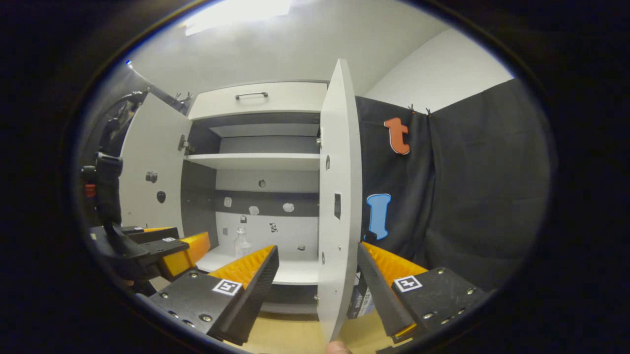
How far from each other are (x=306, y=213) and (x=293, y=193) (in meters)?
0.122

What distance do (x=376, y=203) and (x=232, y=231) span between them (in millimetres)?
769

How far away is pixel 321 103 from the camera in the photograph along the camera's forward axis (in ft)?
1.516

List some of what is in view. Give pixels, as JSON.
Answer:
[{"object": "black cloth wall", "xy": [482, 196]}, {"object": "bottle", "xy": [241, 243]}, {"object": "bright lamp", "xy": [236, 12]}]

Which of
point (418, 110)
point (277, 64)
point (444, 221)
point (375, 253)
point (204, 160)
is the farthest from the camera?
point (277, 64)

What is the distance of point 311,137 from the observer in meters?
0.724

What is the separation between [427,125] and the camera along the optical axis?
0.795 m

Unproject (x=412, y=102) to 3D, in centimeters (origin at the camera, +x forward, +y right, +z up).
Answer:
(103.3, 85.5, 77.7)

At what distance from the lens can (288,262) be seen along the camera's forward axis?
1.916 feet

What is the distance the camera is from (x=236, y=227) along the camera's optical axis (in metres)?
0.679

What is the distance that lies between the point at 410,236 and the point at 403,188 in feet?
1.078

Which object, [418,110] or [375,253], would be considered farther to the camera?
[418,110]

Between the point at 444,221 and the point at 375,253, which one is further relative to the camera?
the point at 444,221

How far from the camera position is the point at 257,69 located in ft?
4.193

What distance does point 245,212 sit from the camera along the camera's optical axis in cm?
69.2

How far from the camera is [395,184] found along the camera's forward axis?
0.779 meters

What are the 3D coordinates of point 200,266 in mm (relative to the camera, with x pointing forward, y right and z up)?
(383, -425, -362)

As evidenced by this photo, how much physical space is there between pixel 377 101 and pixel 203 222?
127.4cm
